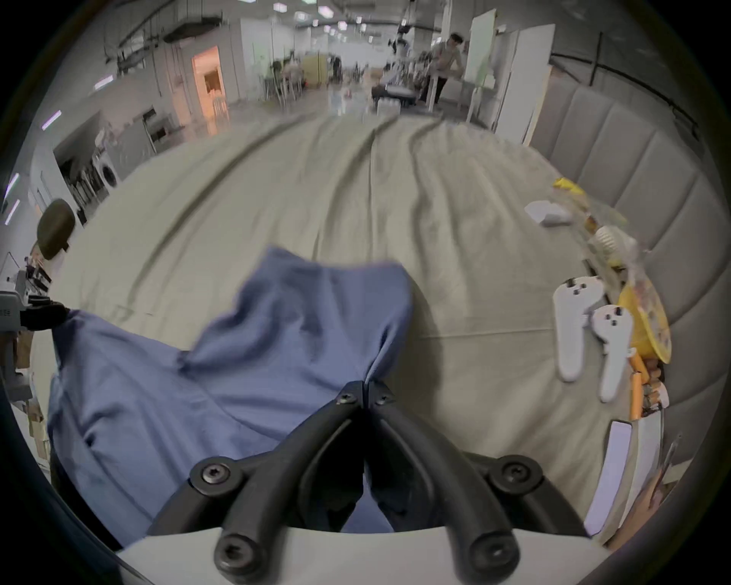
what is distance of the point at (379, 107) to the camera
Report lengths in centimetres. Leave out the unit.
224.3
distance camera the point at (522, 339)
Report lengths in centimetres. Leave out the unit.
17.3
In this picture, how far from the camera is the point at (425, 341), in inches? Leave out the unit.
6.8
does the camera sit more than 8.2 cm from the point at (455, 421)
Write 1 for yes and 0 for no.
1
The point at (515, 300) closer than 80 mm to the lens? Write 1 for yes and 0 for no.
0
